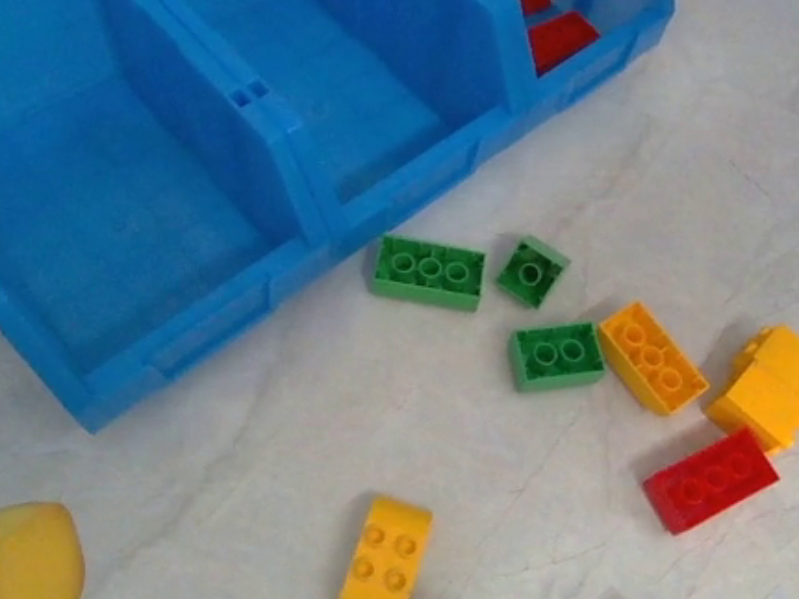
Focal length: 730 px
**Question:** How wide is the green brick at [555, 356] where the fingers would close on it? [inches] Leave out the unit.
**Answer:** 1.3

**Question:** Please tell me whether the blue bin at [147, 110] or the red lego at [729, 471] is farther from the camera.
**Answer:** blue bin

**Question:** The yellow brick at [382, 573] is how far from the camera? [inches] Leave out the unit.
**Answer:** 13.7

